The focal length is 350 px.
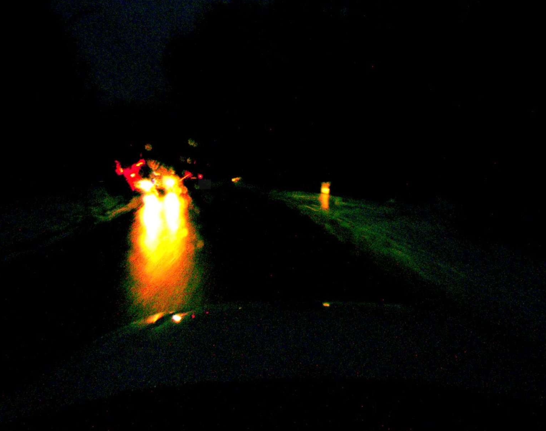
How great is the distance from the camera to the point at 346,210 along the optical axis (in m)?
13.1

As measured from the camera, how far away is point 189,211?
45.8 ft

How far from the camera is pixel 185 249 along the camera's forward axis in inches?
291

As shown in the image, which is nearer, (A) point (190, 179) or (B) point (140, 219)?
(B) point (140, 219)

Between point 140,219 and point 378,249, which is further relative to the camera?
point 140,219

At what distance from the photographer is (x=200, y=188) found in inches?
1148

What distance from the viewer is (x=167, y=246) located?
770 centimetres

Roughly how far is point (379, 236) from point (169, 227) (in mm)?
5885

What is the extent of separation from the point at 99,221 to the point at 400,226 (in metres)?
9.35

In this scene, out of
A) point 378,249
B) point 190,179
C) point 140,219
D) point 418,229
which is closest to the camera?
point 378,249

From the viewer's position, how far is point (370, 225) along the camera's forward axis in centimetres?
938

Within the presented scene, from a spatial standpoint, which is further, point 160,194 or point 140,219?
point 160,194

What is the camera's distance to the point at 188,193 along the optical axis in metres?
29.0

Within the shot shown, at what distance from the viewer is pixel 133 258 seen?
6921mm

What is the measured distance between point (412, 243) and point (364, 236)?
3.76ft

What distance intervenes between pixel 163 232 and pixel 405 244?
19.9 ft

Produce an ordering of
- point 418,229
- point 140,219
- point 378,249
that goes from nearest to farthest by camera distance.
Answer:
point 378,249, point 418,229, point 140,219

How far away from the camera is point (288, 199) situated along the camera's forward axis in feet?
53.3

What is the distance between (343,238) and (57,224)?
9778 mm

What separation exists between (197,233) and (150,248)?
1.63m

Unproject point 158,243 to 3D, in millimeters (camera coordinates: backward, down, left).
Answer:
(-8068, 610, 2553)

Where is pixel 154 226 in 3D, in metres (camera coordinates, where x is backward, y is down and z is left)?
(-10.80, 0.30, 3.56)

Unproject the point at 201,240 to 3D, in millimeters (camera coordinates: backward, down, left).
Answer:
(-8076, 536, 1597)
